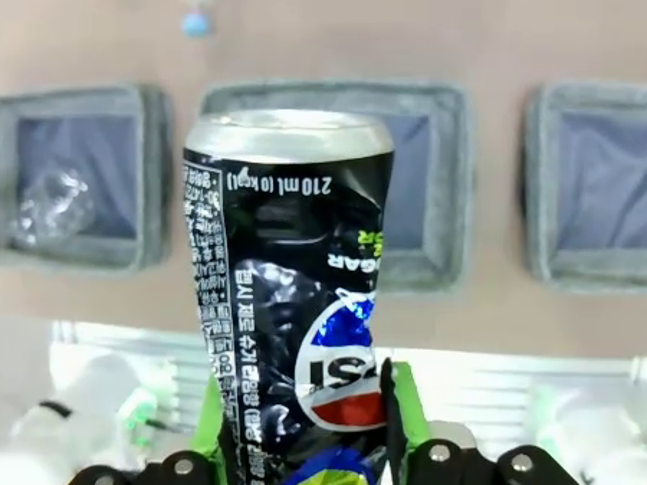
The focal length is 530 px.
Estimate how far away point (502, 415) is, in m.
0.778
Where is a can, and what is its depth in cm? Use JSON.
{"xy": [286, 186], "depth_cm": 10.1}
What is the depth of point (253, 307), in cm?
11.0
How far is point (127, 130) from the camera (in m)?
0.633
